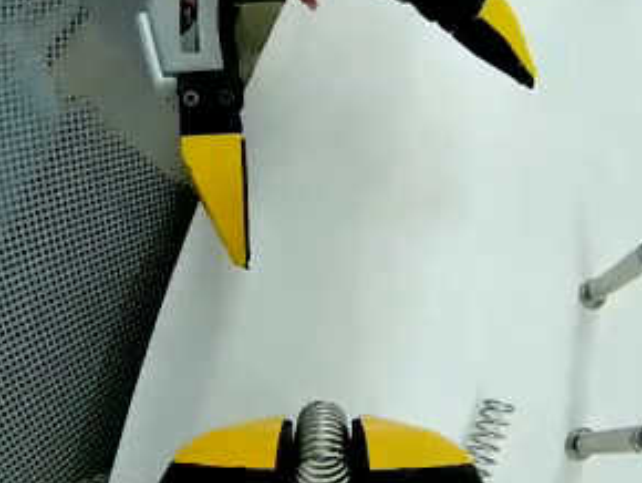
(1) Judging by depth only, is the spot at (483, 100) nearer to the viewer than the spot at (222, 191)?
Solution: Nope.
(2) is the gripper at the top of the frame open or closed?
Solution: It's open, with its two yellow-tipped fingers spread wide apart.
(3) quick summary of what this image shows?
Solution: Yellow-and-black gripper fingers at the top and bottom of the frame over a white surface, with a coil spring between the bottom pair, another spring lying nearby, two metal pins at the right and a perforated dark panel at the left.
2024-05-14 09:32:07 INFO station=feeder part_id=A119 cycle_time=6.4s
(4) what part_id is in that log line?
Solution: The part_id is A119.
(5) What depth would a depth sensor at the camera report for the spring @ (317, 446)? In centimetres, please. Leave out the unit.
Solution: 10.5
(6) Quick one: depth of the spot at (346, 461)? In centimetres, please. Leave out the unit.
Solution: 10.3
